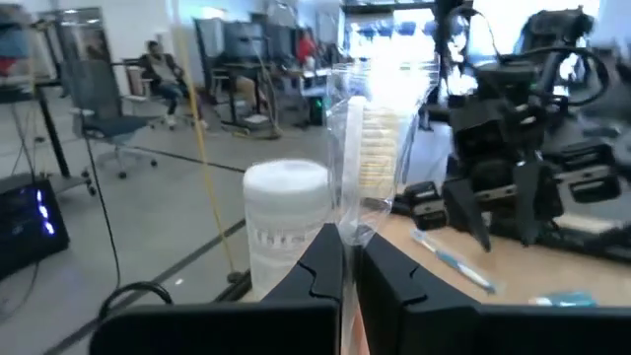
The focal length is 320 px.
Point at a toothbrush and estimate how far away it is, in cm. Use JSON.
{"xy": [450, 260], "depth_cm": 56.2}
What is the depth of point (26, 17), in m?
2.125
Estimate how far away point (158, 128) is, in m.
4.747
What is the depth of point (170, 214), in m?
2.430
